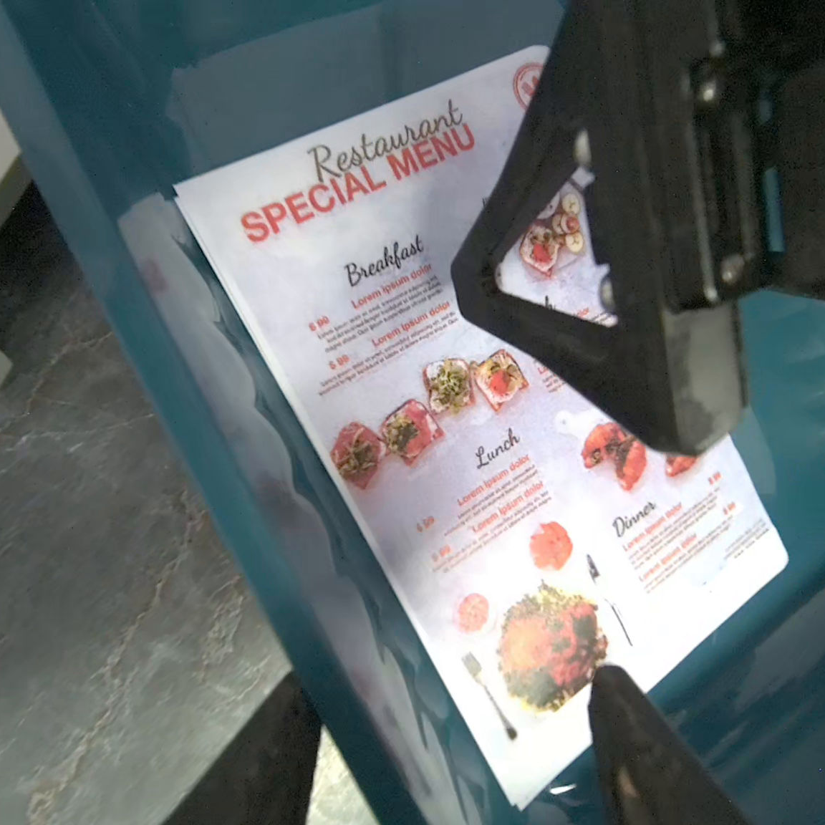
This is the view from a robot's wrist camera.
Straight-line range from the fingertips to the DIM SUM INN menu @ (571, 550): nine centimetres.
